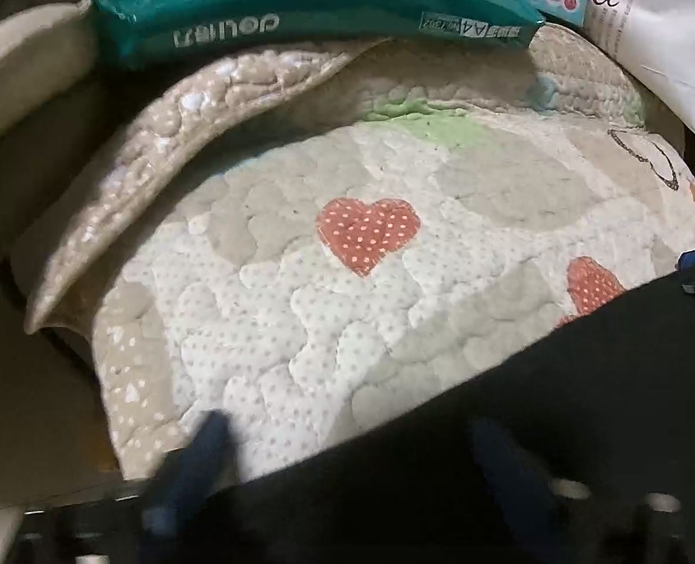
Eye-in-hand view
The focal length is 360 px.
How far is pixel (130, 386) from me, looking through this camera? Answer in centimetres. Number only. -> 11.7
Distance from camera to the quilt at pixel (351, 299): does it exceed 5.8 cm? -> yep
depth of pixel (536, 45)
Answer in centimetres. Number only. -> 27.2
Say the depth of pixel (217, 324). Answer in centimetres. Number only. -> 12.3
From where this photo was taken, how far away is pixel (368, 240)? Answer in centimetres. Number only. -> 14.7
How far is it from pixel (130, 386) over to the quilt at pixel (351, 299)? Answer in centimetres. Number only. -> 9.3
